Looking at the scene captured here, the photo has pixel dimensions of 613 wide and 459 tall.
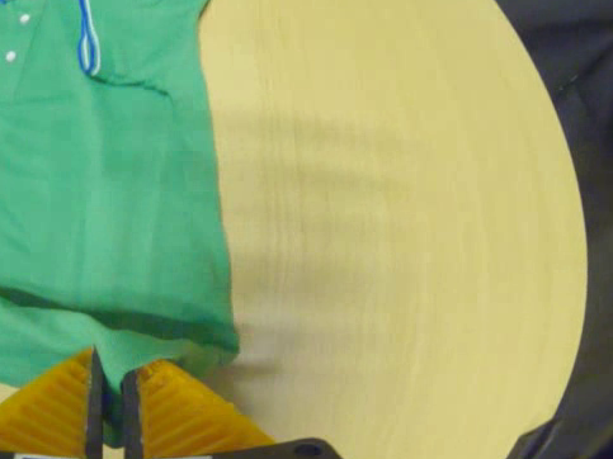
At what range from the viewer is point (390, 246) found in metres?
0.280

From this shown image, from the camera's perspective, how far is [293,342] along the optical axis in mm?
247

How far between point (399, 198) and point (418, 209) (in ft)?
0.060

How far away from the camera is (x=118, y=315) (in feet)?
0.713

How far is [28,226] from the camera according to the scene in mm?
213

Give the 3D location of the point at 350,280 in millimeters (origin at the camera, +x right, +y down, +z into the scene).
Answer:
(31, 38, 267)

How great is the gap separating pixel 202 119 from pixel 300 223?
0.105 m

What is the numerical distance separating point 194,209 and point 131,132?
0.254 ft

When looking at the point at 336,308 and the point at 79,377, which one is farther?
the point at 336,308

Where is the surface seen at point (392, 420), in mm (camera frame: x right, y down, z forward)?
(79, 148, 254)

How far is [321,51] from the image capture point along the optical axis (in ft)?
1.021

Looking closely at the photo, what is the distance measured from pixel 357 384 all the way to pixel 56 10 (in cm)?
41.9

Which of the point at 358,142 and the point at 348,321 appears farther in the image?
the point at 358,142

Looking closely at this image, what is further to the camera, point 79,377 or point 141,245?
point 141,245

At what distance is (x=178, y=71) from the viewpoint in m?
0.268

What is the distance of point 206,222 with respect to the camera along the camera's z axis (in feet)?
0.812

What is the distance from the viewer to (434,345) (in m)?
0.274
